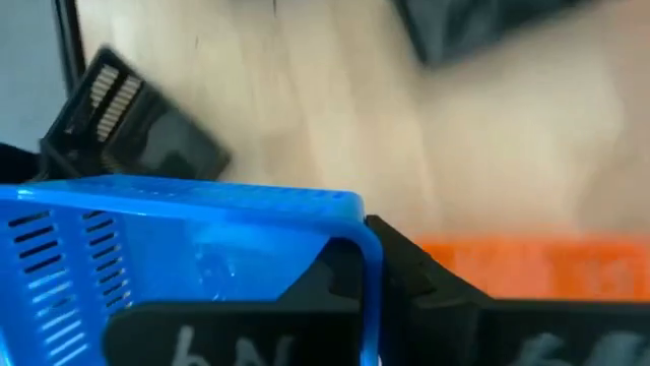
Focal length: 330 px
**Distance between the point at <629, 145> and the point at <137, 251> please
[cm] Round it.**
33 cm

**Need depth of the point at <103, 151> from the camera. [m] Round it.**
0.34 m

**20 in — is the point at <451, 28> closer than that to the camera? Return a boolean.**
true

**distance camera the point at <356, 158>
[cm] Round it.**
29 cm

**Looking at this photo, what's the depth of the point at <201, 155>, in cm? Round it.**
31 cm

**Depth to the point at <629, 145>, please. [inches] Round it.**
9 in

